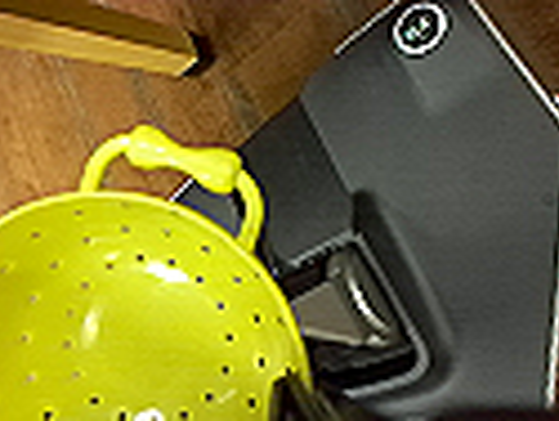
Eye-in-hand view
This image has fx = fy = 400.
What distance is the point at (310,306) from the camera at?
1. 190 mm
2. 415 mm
2.
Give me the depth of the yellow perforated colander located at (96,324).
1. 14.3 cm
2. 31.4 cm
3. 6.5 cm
1.
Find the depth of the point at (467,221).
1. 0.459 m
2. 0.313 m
1.
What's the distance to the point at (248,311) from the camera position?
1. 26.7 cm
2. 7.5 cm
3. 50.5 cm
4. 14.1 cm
4.
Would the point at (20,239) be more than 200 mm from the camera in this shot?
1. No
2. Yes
1.
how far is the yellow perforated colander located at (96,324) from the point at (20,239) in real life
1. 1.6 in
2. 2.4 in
1.
